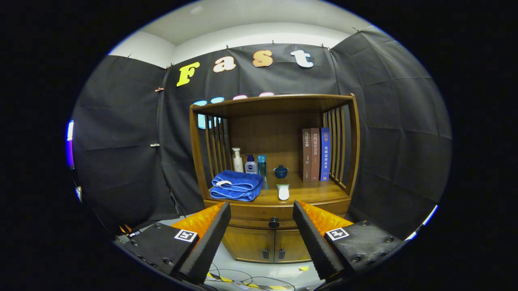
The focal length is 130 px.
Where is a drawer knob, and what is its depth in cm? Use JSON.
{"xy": [274, 222], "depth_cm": 38.5}
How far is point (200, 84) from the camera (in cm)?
104.9
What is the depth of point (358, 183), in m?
0.837
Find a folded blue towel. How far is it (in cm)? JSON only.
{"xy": [236, 186], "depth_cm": 46.1}
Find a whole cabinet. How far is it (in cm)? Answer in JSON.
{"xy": [272, 242], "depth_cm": 41.8}
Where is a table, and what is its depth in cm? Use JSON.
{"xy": [320, 193], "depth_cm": 44.0}
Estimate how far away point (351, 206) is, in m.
0.870
